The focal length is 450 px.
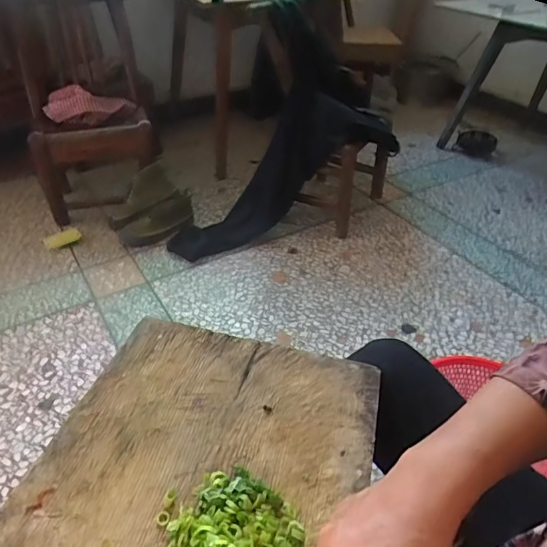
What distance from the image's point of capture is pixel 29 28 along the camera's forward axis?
4.430ft

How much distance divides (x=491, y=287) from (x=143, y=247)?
103.3cm

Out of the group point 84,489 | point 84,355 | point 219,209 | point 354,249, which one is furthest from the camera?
point 219,209

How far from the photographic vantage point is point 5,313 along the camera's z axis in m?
1.148

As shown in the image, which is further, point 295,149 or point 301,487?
point 295,149

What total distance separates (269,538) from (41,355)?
854 mm

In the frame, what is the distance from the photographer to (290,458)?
462 millimetres

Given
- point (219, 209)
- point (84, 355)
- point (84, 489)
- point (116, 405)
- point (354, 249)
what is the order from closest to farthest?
point (84, 489) → point (116, 405) → point (84, 355) → point (354, 249) → point (219, 209)

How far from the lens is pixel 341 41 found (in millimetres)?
1564

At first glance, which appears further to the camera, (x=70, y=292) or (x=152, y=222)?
(x=152, y=222)

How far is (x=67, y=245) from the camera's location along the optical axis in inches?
53.15

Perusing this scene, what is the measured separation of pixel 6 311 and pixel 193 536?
99.5 cm

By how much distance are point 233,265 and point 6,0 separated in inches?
42.45

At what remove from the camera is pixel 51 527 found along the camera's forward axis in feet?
1.317

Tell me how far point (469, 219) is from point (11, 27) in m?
1.569

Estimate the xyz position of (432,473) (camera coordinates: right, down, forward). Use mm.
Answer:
(107, 134, 301)

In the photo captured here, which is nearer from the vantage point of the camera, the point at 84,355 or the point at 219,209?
the point at 84,355

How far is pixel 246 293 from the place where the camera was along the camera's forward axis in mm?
1222

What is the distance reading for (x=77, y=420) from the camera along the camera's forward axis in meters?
0.486

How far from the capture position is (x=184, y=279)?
1272 millimetres

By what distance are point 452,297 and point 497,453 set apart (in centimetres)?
99.0

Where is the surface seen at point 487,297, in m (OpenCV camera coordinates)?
(0.588, 0.065, 1.224)

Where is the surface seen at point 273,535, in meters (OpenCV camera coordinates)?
(0.000, 0.231, 0.393)
